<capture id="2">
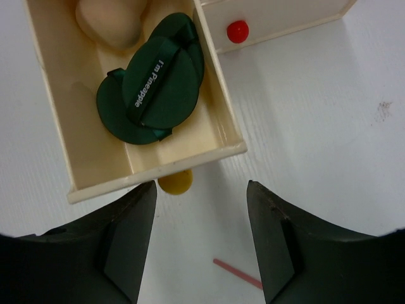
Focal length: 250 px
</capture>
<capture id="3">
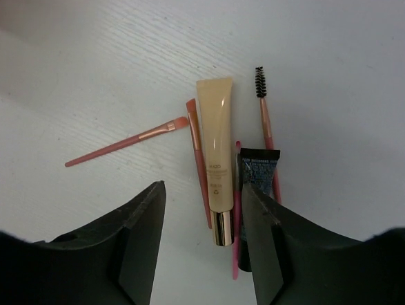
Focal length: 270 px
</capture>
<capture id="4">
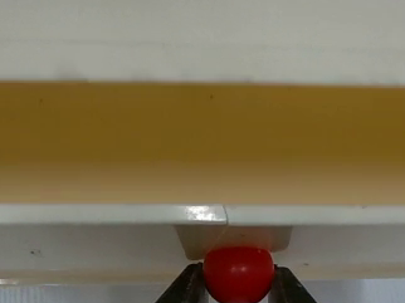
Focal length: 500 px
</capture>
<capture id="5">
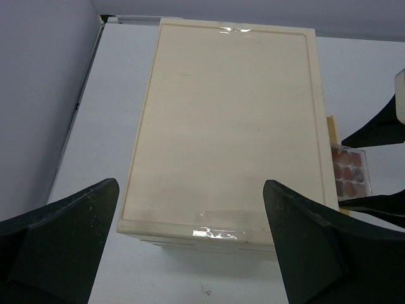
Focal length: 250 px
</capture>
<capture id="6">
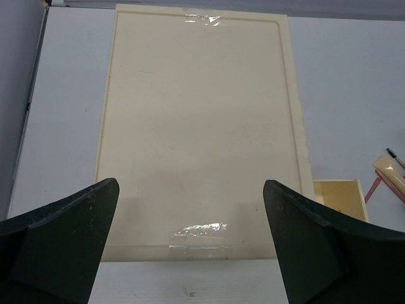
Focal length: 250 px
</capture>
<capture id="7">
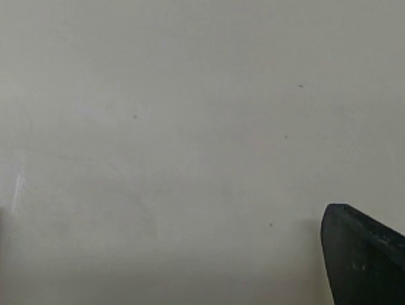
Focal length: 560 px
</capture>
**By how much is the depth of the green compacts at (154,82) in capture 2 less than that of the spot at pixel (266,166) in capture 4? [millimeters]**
38 mm

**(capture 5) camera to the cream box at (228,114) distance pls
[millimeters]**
224 mm

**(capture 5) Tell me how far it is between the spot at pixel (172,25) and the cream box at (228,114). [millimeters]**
126 mm

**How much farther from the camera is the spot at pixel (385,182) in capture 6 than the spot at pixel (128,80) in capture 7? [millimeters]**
288 mm

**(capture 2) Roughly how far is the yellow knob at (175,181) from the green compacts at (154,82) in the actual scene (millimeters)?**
57 mm

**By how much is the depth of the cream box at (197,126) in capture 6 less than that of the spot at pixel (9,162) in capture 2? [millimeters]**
57 mm

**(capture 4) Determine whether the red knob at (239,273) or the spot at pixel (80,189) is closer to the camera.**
the red knob at (239,273)

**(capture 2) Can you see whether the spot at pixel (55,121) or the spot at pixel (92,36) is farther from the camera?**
the spot at pixel (92,36)

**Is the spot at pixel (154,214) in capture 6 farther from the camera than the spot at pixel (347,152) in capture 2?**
no

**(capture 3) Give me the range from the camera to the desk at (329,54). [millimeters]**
191 mm

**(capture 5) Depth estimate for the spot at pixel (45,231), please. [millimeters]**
79 mm

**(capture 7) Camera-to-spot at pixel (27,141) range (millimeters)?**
157 mm

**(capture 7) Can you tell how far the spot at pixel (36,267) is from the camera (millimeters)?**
149 mm

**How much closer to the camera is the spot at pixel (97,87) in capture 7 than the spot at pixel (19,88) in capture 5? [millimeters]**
232 mm

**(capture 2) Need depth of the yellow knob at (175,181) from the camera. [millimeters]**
145 mm

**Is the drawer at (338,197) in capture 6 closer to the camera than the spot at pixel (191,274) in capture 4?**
no

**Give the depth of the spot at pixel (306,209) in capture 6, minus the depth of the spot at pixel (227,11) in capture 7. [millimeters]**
-78 mm

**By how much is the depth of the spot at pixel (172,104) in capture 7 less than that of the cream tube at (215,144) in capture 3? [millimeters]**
29 mm

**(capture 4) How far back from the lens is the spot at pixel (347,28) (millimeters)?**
117 mm

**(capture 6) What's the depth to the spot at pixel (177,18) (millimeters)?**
237 mm

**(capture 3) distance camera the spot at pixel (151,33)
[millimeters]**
193 mm

